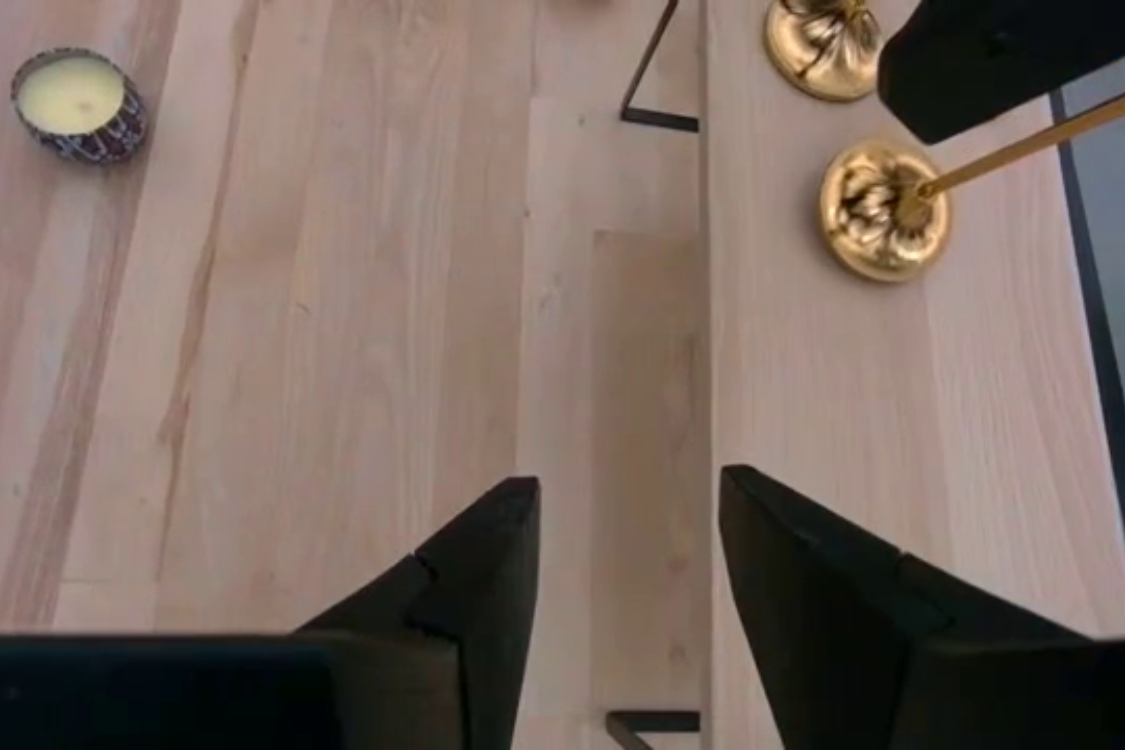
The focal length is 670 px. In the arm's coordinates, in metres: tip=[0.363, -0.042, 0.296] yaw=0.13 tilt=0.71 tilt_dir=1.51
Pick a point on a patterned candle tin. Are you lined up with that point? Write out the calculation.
Patterned candle tin: pixel (105, 146)
Going straight down, the gripper lands at: (497, 579)
Offset right in the picture ≈ -0.243 m
Offset up in the picture ≈ 0.239 m
Picture right, in the arm's axes = (cos(yaw), sin(yaw)) = (cos(0.13), sin(0.13)) = (0.992, 0.130)
Picture up, in the arm's axes = (-sin(yaw), cos(yaw)) = (-0.130, 0.992)
Move = offset right × picture right + offset up × picture up = -0.243 × (0.992, 0.130) + 0.239 × (-0.130, 0.992) = (-0.272, 0.205) m
Target = tip + move = (0.363, -0.042) + (-0.272, 0.205) = (0.091, 0.163) m
Distance to move = √((-0.272)² + 0.205²) = 0.341 m
Lined up (within 0.02 m)? 0.341 ≥ 0.02, so no
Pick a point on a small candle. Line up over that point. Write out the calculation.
Small candle: pixel (76, 96)
Going straight down, the gripper lands at: (497, 579)
Offset right in the picture ≈ -0.259 m
Offset up in the picture ≈ 0.262 m
Picture right, in the arm's axes = (cos(yaw), sin(yaw)) = (cos(0.13), sin(0.13)) = (0.992, 0.130)
Picture up, in the arm's axes = (-sin(yaw), cos(yaw)) = (-0.130, 0.992)
Move = offset right × picture right + offset up × picture up = -0.259 × (0.992, 0.130) + 0.262 × (-0.130, 0.992) = (-0.291, 0.226) m
Target = tip + move = (0.363, -0.042) + (-0.291, 0.226) = (0.072, 0.184) m
Distance to move = √((-0.291)² + 0.226²) = 0.368 m
Lined up before moving (within 0.02 m)? 0.368 ≥ 0.02, so no
